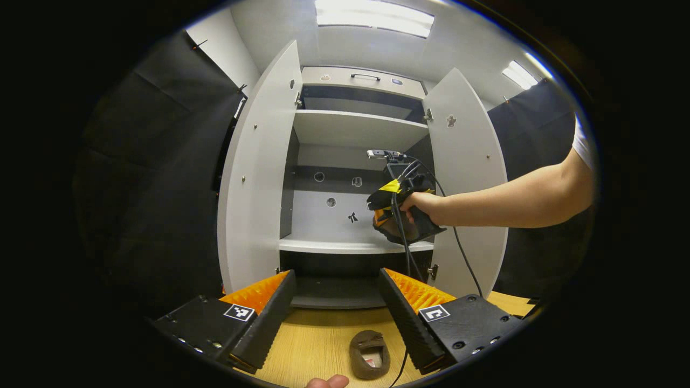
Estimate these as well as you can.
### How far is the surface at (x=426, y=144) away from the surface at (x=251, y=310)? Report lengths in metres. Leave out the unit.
0.735

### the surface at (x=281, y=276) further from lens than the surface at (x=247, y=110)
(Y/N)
N.

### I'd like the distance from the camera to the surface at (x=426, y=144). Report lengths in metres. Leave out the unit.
0.611

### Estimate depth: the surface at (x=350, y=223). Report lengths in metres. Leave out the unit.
0.713

